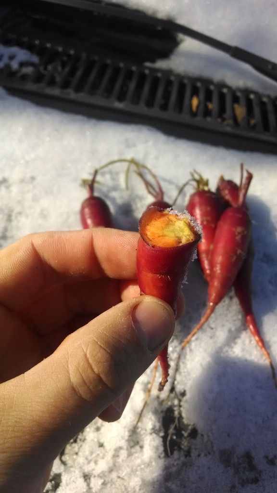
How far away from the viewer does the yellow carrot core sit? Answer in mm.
about 171 millimeters
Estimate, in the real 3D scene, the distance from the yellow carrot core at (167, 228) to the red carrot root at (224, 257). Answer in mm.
about 119 millimeters
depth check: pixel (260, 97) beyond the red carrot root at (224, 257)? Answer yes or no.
yes
